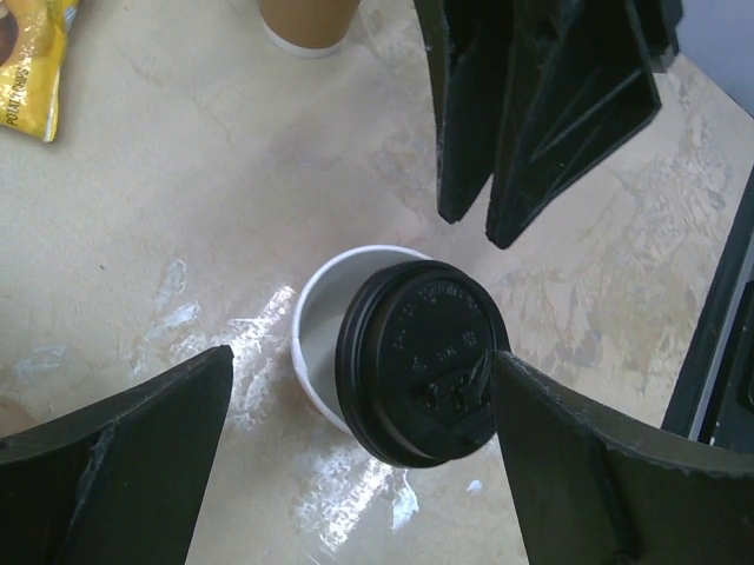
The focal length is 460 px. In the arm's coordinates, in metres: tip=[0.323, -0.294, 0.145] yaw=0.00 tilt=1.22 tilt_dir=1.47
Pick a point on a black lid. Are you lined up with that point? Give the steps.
Black lid: at (422, 330)
Going straight down, the gripper lands at: (341, 376)
Offset right in the image ≈ 0.032 m
Offset up in the image ≈ 0.019 m
Image right, in the arm's axes = (cos(yaw), sin(yaw)) = (cos(0.00), sin(0.00)) = (1.000, 0.000)
Image up, in the arm's axes = (-sin(yaw), cos(yaw)) = (0.000, 1.000)
Move = offset right × image right + offset up × image up = 0.032 × (1.000, 0.000) + 0.019 × (0.000, 1.000) = (0.032, 0.019) m
New position = tip + move = (0.323, -0.294) + (0.032, 0.019) = (0.355, -0.275) m
Distance to move = √(0.032² + 0.019²) = 0.037 m
Lined up (within 0.02 m)? 0.037 ≥ 0.02, so no
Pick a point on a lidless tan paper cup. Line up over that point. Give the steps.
Lidless tan paper cup: at (308, 28)
Going straight down, the gripper lands at: (341, 376)
Offset right in the image ≈ -0.019 m
Offset up in the image ≈ 0.248 m
Image right, in the arm's axes = (cos(yaw), sin(yaw)) = (cos(0.00), sin(0.00)) = (1.000, 0.000)
Image up, in the arm's axes = (-sin(yaw), cos(yaw)) = (0.000, 1.000)
Move = offset right × image right + offset up × image up = -0.019 × (1.000, 0.000) + 0.248 × (0.000, 1.000) = (-0.019, 0.248) m
New position = tip + move = (0.323, -0.294) + (-0.019, 0.248) = (0.304, -0.046) m
Distance to move = √((-0.019)² + 0.248²) = 0.249 m
Lined up before the move (within 0.02 m)? 0.249 ≥ 0.02, so no
